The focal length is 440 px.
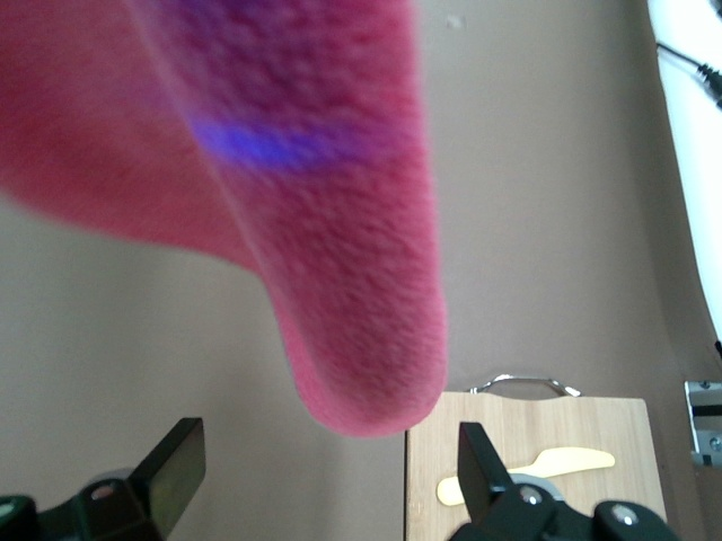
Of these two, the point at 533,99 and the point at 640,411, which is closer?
the point at 640,411

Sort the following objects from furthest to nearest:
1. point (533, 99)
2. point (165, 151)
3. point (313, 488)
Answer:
1. point (533, 99)
2. point (313, 488)
3. point (165, 151)

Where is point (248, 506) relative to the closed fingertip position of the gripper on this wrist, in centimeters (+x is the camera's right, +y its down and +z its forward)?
(-9.5, 15.6, 23.5)

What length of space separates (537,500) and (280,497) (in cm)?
35.9

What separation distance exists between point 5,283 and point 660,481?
0.698 m

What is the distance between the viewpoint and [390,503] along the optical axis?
40.4 centimetres

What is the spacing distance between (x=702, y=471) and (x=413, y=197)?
485mm

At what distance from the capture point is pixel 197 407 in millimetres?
426

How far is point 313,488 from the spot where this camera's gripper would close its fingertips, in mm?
283

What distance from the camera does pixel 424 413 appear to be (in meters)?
0.156

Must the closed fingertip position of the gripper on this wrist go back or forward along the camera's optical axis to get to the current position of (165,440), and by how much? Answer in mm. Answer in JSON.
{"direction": "back", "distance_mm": 32}

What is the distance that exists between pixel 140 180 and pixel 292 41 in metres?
0.087

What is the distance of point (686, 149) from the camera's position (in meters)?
0.551

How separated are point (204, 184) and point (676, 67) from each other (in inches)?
27.62

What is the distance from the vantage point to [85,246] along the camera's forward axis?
0.479 meters

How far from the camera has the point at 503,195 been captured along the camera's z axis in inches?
20.30

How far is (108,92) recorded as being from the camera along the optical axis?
0.146 meters

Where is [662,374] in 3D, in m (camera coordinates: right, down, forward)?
(0.312, 0.107, 0.452)

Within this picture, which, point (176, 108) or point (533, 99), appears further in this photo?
point (533, 99)

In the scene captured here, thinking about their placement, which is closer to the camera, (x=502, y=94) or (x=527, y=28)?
(x=502, y=94)

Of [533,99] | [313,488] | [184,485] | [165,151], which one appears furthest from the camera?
[533,99]

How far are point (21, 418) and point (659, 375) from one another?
2.099ft

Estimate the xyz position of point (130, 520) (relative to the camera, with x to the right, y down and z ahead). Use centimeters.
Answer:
(-5.1, 5.5, 9.5)

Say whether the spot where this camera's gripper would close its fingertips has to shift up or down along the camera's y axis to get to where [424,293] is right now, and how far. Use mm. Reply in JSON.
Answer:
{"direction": "up", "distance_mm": 53}

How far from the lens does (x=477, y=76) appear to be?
0.575 metres

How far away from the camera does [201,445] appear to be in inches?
5.90

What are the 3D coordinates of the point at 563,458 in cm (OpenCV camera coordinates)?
(18.9, 17.6, 41.1)
